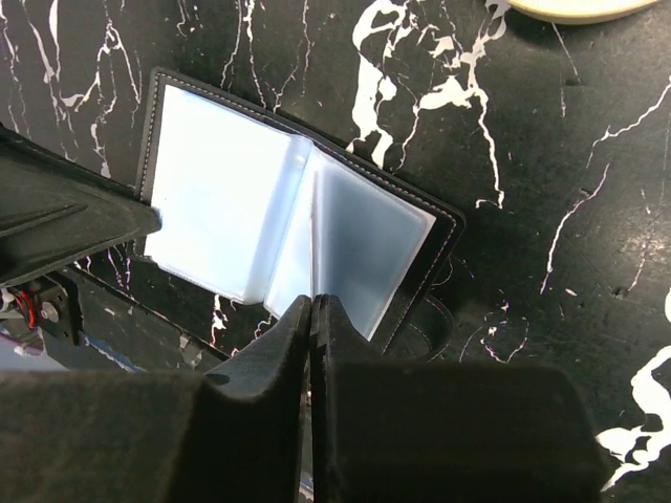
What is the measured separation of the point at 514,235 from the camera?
0.162 m

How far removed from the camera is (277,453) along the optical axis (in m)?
0.066

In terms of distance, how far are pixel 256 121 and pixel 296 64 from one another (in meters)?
0.030

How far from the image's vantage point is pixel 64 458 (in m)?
0.029

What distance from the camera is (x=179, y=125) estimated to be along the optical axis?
191 mm

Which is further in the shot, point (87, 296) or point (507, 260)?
point (87, 296)

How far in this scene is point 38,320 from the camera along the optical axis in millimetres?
371

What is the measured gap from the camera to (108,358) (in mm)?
349

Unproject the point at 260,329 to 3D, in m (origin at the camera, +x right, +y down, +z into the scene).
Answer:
(-0.046, 0.045, 0.249)

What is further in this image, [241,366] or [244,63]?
[244,63]

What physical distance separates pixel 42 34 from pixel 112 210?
4.95 inches

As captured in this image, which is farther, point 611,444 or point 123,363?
point 123,363

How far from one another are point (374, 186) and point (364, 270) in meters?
0.038

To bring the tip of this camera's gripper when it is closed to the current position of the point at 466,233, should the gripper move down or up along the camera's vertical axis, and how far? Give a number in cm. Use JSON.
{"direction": "up", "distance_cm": 2.6}

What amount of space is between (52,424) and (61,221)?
0.659 ft

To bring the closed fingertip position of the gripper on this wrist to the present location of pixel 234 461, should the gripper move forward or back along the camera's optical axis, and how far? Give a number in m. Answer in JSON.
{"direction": "back", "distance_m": 0.099}

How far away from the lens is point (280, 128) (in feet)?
0.604

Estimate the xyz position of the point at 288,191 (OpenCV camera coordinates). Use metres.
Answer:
(-0.022, -0.030, 0.191)

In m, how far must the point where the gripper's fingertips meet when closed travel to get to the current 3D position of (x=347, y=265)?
0.041

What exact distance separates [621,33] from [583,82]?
0.051 ft

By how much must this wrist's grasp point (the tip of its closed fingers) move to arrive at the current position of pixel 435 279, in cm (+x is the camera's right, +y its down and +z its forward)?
(5.2, -0.6, 3.5)

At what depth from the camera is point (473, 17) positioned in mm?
141

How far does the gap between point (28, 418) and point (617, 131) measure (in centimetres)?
16.5

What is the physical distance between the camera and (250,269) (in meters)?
0.211

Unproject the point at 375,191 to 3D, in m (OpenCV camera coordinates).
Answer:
(0.016, -0.027, 0.171)

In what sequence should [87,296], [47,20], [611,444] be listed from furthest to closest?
[87,296] → [47,20] → [611,444]

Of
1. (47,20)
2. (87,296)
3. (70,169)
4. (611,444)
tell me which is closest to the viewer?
(611,444)
